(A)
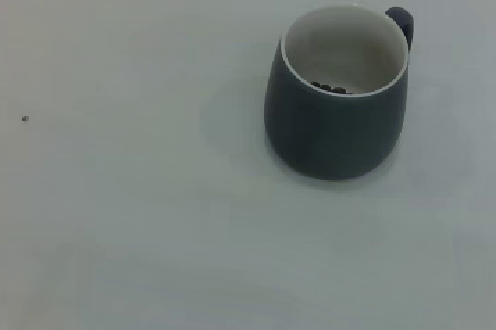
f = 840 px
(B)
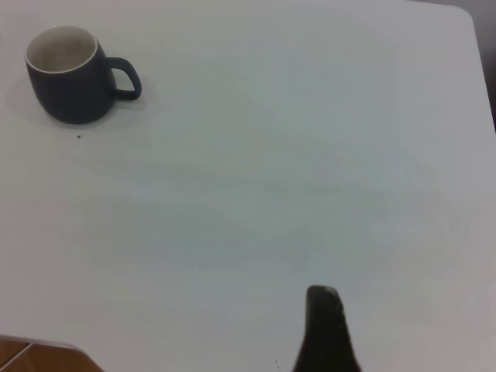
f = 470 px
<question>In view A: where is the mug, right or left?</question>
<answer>right</answer>
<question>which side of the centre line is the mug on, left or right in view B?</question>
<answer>left</answer>
